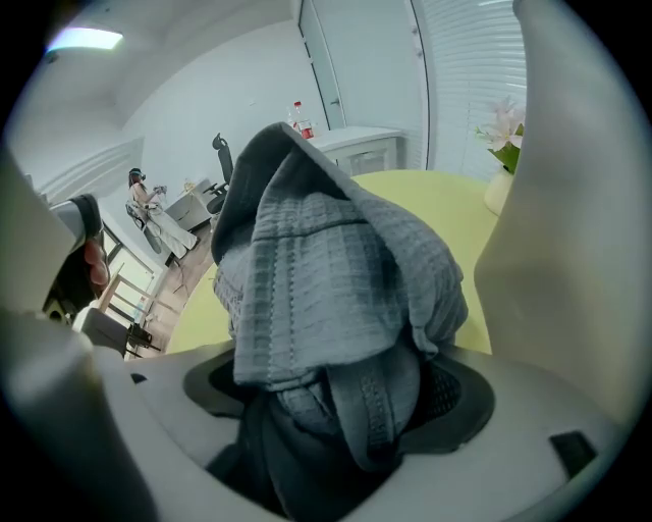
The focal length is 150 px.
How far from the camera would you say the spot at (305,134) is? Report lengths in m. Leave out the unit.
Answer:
0.636
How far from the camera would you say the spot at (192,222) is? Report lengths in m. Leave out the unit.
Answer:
2.405
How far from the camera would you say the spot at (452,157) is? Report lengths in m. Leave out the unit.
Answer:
0.400
